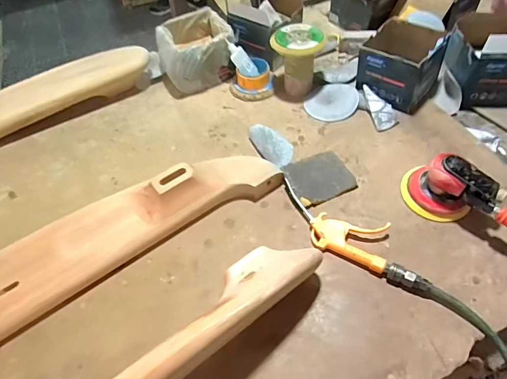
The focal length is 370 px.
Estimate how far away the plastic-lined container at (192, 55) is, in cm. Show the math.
Endpoints: (185, 13), (210, 87)
Real size ≈ 18.7 cm
Size in pixels = √((210 − 185)² + (87 − 13)²) = 78 px
Depth = focal length × real size ÷ size in pixels = 370 × 18.7 ÷ 78 = 88.7 cm
